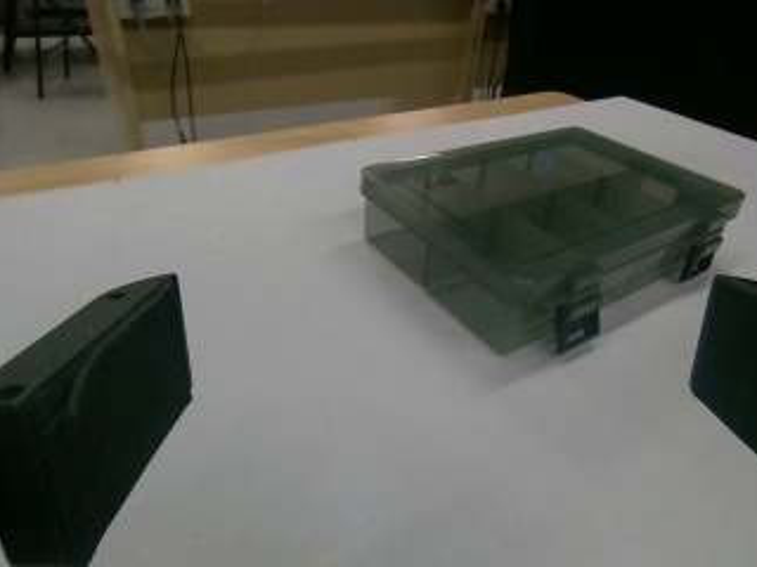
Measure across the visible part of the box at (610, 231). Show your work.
Real span ~ 20.7 cm
Edges: (404, 270), (739, 207)
Span in the image = sqrt((739 - 404)**2 + (270 - 207)**2) = 341 px
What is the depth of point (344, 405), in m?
0.22
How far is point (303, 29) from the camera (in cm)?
152.6
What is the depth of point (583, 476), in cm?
19.6
